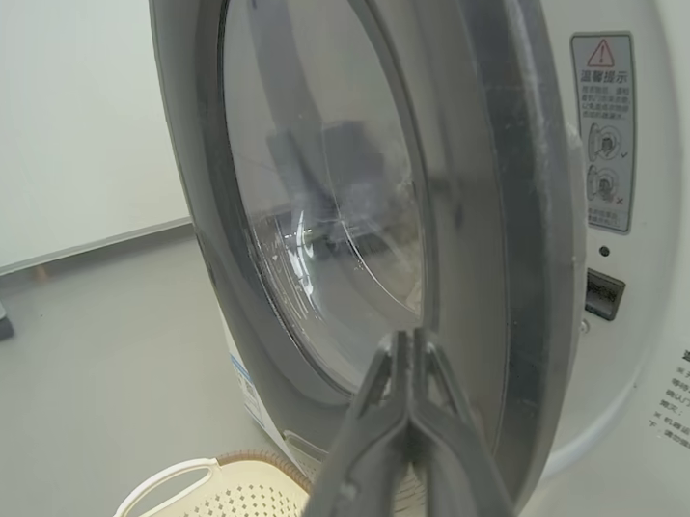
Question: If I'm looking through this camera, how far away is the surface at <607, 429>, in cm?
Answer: 20.7

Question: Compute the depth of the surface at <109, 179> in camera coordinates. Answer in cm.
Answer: 124.9

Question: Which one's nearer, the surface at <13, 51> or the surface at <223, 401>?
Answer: surface at <223, 401>

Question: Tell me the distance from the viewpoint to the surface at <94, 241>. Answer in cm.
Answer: 127.9

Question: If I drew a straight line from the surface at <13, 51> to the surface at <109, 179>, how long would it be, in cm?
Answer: 31.6

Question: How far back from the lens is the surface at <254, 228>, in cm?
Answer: 45.8

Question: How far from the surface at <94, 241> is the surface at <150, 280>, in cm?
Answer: 22.4

